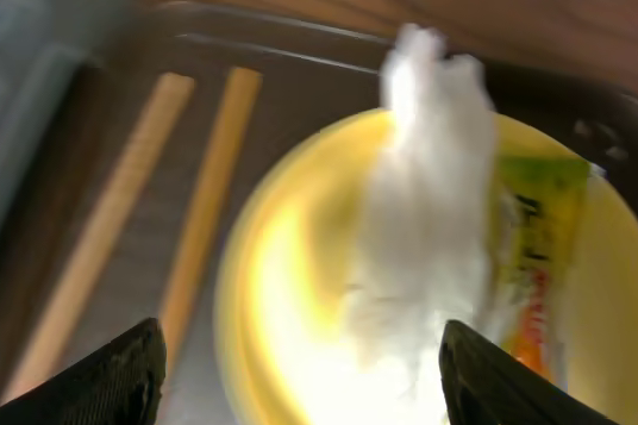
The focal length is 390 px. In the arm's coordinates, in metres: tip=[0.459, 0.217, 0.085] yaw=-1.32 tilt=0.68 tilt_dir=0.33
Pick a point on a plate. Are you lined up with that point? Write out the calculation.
Plate: at (279, 311)
Where the gripper would land if it went straight down: (310, 335)
Error right in the picture: about -0.014 m
Error up in the picture: about 0.010 m
Picture right, in the arm's axes = (cos(yaw), sin(yaw)) = (cos(-1.32), sin(-1.32)) = (0.248, -0.969)
Picture up, in the arm's axes = (-sin(yaw), cos(yaw)) = (0.969, 0.248)
Move = error right * picture right + error up * picture up = -0.014 * (0.248, -0.969) + 0.010 * (0.969, 0.248) = (0.006, 0.016) m
New position = tip + move = (0.459, 0.217) + (0.006, 0.016) = (0.465, 0.233) m
Distance to move = sqrt(0.006^2 + 0.016^2) = 0.017 m
Lined up (within 0.02 m)? 0.017 < 0.02, so yes
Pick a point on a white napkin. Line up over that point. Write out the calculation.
White napkin: at (420, 239)
Where the gripper would land if it went straight down: (310, 335)
Error right in the picture: about 0.051 m
Error up in the picture: about 0.042 m
Picture right, in the arm's axes = (cos(yaw), sin(yaw)) = (cos(-1.32), sin(-1.32)) = (0.248, -0.969)
Picture up, in the arm's axes = (-sin(yaw), cos(yaw)) = (0.969, 0.248)
Move = error right * picture right + error up * picture up = 0.051 * (0.248, -0.969) + 0.042 * (0.969, 0.248) = (0.053, -0.039) m
New position = tip + move = (0.459, 0.217) + (0.053, -0.039) = (0.512, 0.178) m
Distance to move = sqrt(0.053^2 + (-0.039)^2) = 0.066 m
Lined up to begin with (within 0.02 m)? 0.066 >= 0.02, so no
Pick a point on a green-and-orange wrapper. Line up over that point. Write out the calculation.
Green-and-orange wrapper: at (539, 262)
Where the gripper would land if it went straight down: (310, 335)
Error right in the picture: about 0.104 m
Error up in the picture: about 0.031 m
Picture right, in the arm's axes = (cos(yaw), sin(yaw)) = (cos(-1.32), sin(-1.32)) = (0.248, -0.969)
Picture up, in the arm's axes = (-sin(yaw), cos(yaw)) = (0.969, 0.248)
Move = error right * picture right + error up * picture up = 0.104 * (0.248, -0.969) + 0.031 * (0.969, 0.248) = (0.056, -0.093) m
New position = tip + move = (0.459, 0.217) + (0.056, -0.093) = (0.515, 0.124) m
Distance to move = sqrt(0.056^2 + (-0.093)^2) = 0.109 m
Lined up to begin with (within 0.02 m)? 0.109 >= 0.02, so no
